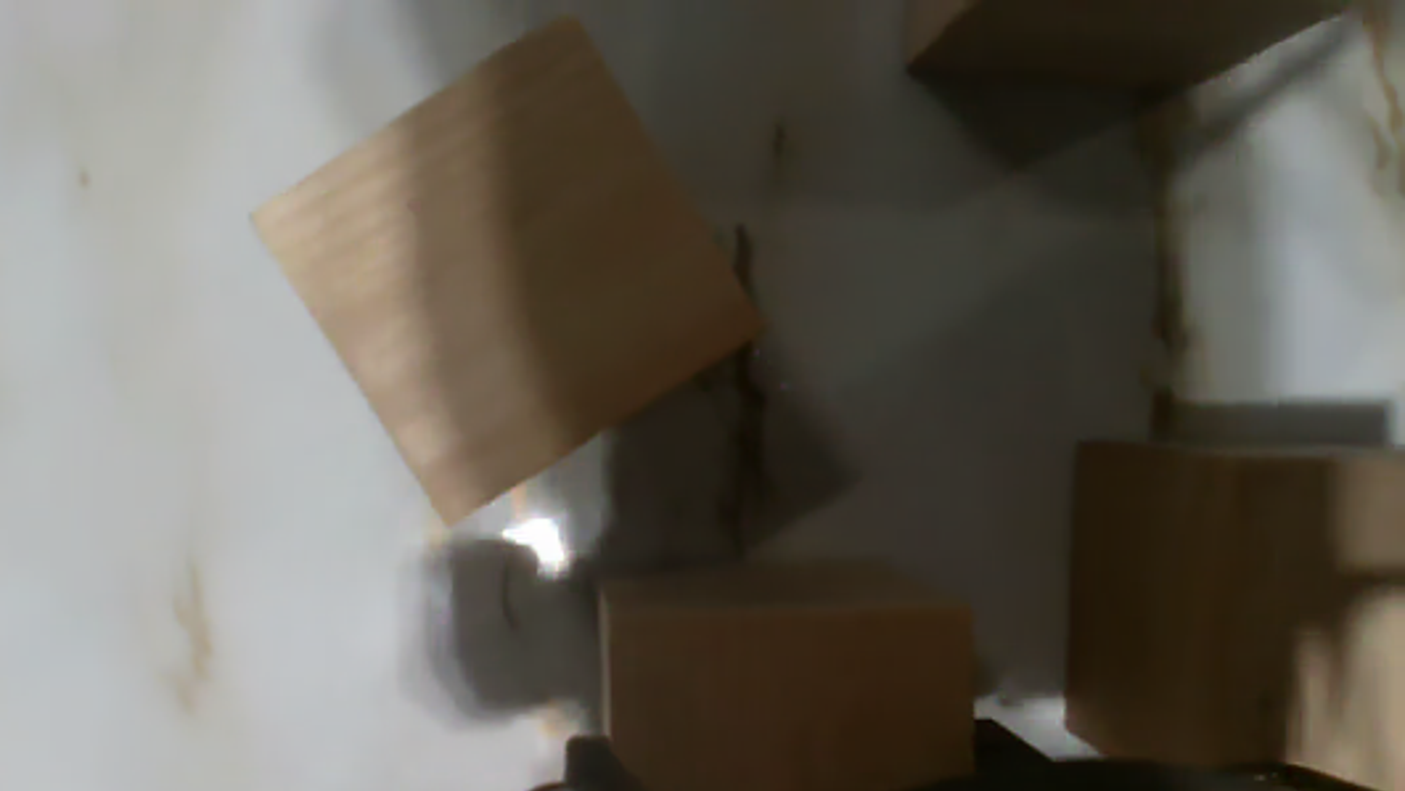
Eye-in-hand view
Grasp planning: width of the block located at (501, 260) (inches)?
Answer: 2.3 inches.
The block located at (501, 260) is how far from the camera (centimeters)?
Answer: 18.7 centimeters.
